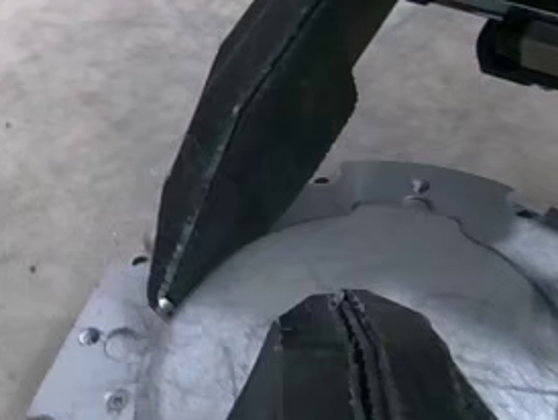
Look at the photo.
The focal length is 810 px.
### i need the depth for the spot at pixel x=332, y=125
143 millimetres.

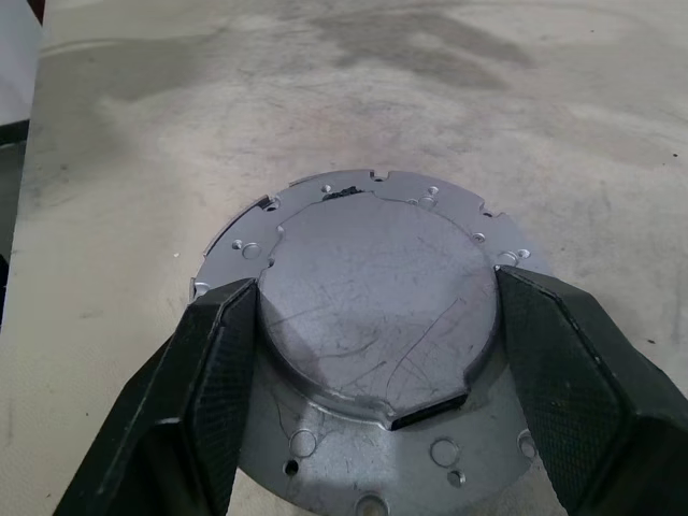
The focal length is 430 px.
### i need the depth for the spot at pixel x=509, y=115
195 millimetres.

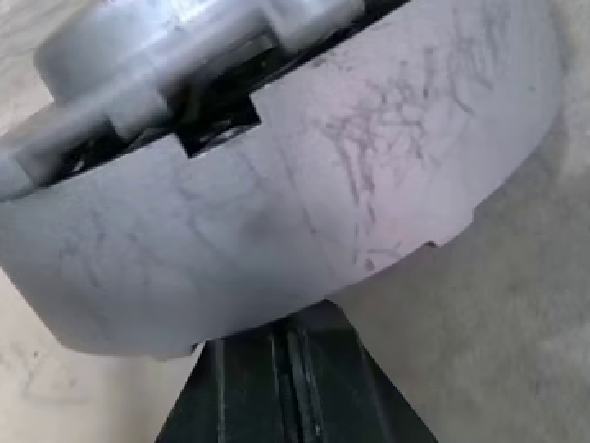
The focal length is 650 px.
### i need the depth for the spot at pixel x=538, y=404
95 millimetres.

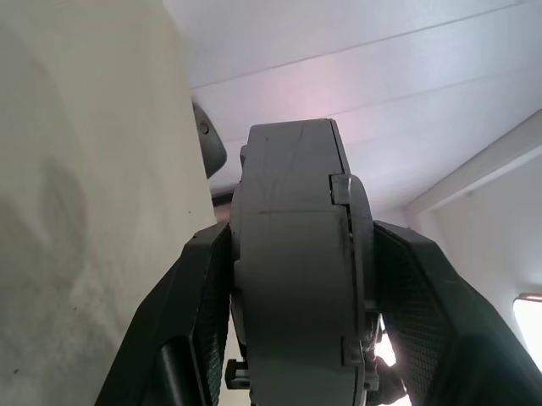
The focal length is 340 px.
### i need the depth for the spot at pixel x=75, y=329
189 millimetres.

